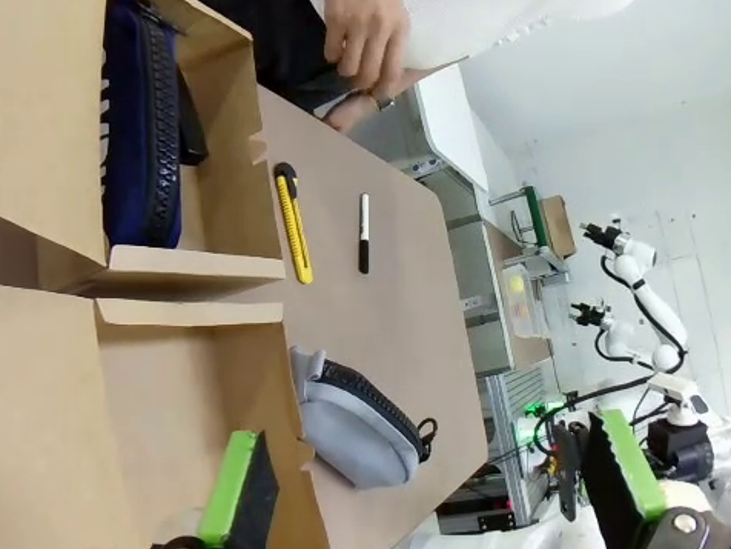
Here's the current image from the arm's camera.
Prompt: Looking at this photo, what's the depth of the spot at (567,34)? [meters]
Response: 2.414 meters

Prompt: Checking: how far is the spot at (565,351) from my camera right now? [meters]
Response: 3.073 meters

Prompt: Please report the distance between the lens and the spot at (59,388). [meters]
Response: 0.232 meters

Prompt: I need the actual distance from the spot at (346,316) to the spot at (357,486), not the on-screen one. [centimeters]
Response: 21.9 centimeters

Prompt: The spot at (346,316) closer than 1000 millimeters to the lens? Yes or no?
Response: Yes

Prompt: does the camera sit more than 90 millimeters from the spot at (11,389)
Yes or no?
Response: Yes

